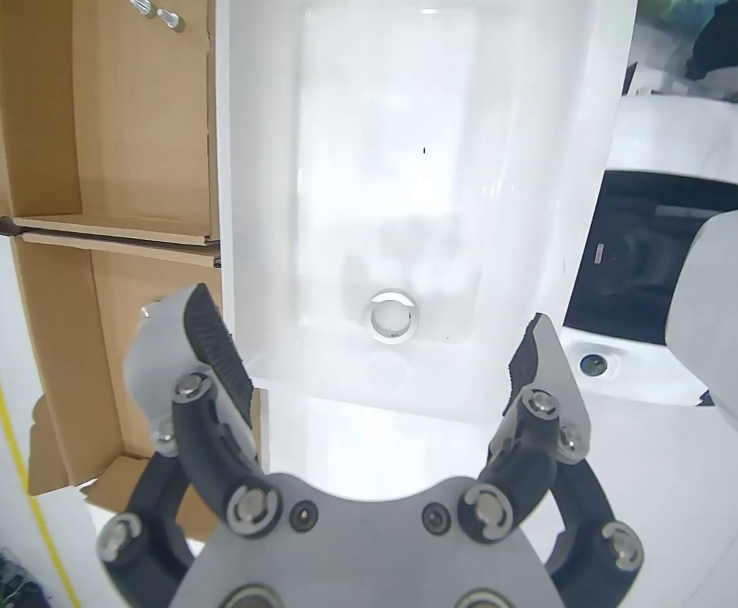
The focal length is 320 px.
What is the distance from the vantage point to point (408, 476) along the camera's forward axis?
0.346 m

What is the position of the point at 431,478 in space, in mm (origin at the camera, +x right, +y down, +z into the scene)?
(69, 194, 344)

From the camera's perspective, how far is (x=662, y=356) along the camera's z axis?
586mm

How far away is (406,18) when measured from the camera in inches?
8.91

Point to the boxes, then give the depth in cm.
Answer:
(46, 114), 26.6 cm

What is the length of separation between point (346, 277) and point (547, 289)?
17.7 cm

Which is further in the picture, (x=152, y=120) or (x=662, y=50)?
(x=662, y=50)

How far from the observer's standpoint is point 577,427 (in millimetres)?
80

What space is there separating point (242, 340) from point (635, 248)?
2.456ft

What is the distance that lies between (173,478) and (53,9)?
1.433 feet

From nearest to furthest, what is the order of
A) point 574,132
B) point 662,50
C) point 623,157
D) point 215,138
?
point 574,132
point 215,138
point 623,157
point 662,50

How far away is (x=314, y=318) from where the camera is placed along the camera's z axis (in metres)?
0.307

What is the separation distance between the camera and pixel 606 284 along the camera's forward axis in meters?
0.643

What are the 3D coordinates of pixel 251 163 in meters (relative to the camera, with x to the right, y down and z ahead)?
(-0.103, -0.123, 0.268)

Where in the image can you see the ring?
[391, 316]

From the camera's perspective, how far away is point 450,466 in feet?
1.103

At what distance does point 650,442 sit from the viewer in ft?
3.184

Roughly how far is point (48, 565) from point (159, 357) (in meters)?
3.258

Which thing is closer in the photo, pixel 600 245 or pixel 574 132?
pixel 574 132

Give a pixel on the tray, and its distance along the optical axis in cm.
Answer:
(452, 114), 24.1 cm
